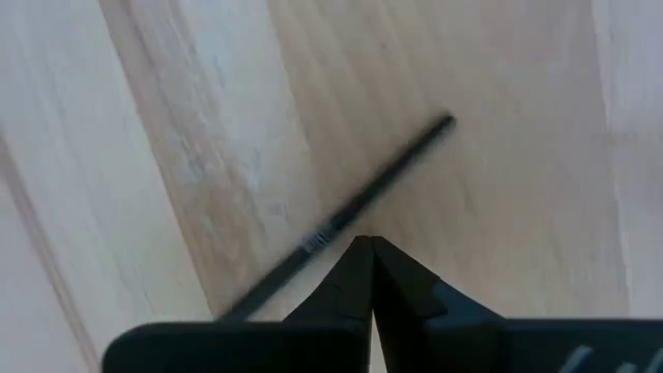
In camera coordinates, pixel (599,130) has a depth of 0.110 m.
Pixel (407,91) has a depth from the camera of 0.105 m.
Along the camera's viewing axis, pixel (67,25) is 0.098 m out.
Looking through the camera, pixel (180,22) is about 0.099 m away.
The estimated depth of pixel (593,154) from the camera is 0.111 m.
